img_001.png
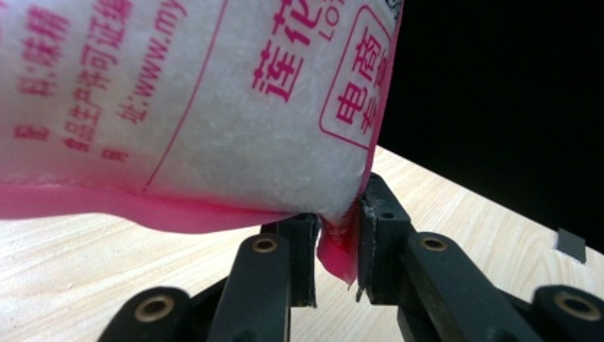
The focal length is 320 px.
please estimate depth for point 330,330 15 cm
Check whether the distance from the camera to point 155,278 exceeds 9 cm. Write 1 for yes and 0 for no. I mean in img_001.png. 1
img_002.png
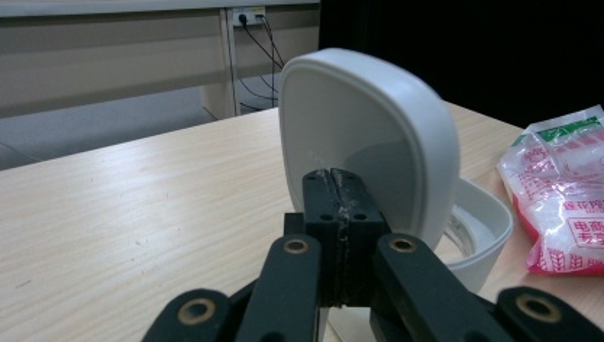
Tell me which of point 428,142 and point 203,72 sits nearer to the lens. Point 428,142
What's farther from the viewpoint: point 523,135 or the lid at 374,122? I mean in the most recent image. Point 523,135
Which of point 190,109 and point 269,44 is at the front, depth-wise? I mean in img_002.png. Point 269,44
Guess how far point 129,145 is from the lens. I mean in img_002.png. 42 cm
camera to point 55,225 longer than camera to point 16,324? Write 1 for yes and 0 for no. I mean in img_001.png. 1
